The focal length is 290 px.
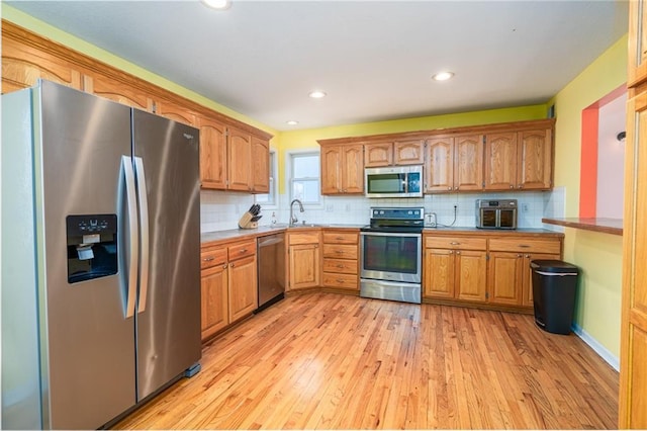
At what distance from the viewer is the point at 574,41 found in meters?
2.18

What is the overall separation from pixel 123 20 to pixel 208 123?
109 centimetres

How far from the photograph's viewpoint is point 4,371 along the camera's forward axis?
138cm

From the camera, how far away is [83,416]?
4.63 feet

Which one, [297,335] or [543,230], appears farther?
[543,230]

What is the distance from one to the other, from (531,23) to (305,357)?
2881 millimetres

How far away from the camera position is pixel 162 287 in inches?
71.1

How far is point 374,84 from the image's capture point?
294 centimetres

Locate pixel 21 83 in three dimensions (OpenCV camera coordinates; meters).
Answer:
(-1.70, -0.74, 1.65)

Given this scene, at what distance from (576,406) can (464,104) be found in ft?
10.1

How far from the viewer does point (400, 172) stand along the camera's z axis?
3.91 metres

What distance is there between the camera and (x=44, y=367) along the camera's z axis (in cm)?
129

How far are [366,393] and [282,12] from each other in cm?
247

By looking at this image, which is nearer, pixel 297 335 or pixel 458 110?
pixel 297 335

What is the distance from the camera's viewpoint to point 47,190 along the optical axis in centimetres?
127

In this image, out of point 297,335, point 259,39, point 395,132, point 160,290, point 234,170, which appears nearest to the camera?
point 160,290

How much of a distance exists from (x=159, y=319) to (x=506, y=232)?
3399mm

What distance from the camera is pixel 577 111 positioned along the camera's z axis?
2.78 m

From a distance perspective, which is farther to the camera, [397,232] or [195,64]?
[397,232]

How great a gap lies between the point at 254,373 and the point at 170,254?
104 cm

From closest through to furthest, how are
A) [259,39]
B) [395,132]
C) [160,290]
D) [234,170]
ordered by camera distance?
[160,290]
[259,39]
[234,170]
[395,132]

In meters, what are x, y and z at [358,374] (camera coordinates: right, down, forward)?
(0.25, 1.13, 2.08)

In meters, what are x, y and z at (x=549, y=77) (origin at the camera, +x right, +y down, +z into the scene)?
(2.16, -1.32, 2.80)
